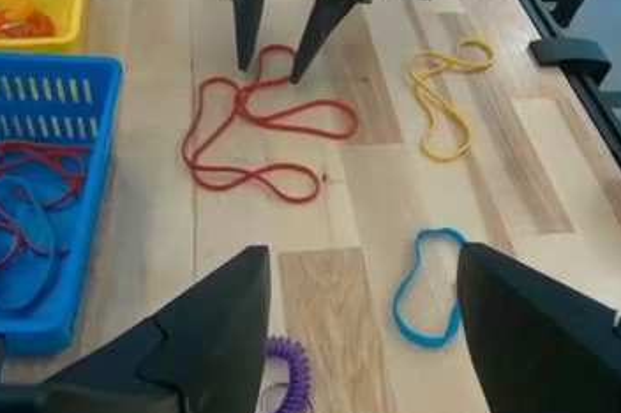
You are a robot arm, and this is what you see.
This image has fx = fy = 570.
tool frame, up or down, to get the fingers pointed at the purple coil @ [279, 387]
down
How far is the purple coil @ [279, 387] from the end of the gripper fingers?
6.8 inches
